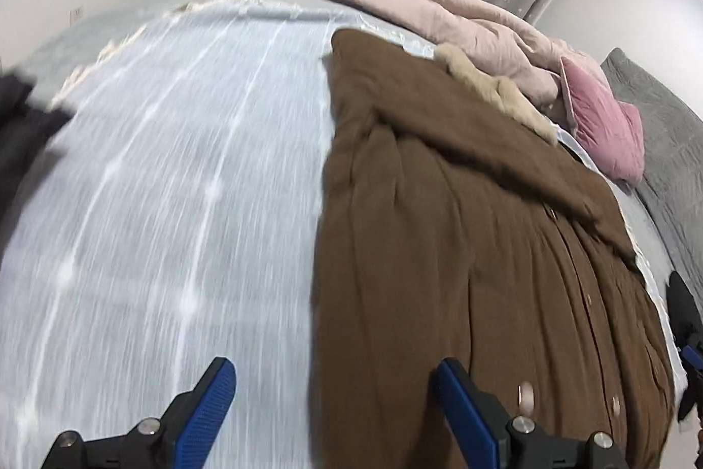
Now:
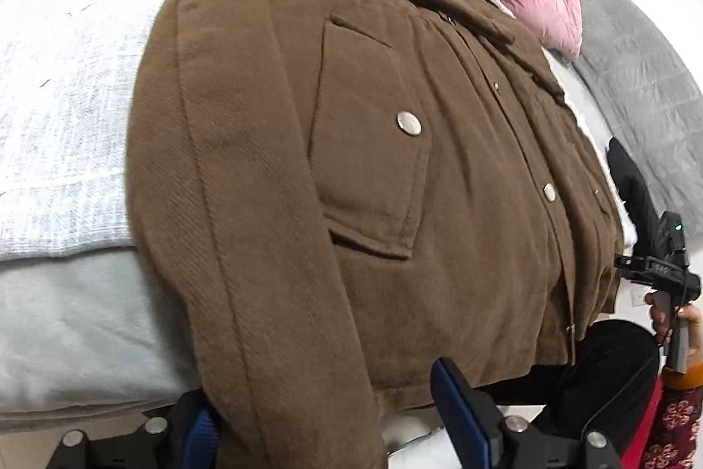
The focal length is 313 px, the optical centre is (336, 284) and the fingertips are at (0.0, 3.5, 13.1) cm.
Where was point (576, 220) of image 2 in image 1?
[633, 421]
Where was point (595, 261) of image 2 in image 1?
[642, 454]
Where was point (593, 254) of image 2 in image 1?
[641, 450]
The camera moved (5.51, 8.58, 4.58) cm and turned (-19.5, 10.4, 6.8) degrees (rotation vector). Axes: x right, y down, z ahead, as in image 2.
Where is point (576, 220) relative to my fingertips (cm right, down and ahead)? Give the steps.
Match in image 1: (633, 421)
Lens distortion: too large to triangulate
Depth by eye: about 22.5 cm
Right of the camera: about 22.7 cm
Down from the camera: about -6.0 cm
From the fingertips = (right, down, depth) - fingertips = (22.7, -6.0, 22.5) - (0.0, 3.5, 13.1) = (22.7, -9.5, 9.4) cm
Would closing now pinch that exact spot? no
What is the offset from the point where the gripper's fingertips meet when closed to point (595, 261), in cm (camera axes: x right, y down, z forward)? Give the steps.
Match in image 1: (642, 454)
Lens distortion: too large to triangulate
Depth by eye: about 21.9 cm
Right of the camera: about 24.5 cm
Down from the camera: about -2.1 cm
From the fingertips = (right, down, depth) - fingertips = (24.5, -2.1, 21.9) - (0.0, 3.5, 13.1) = (24.5, -5.6, 8.8) cm
Would closing now pinch that exact spot? no
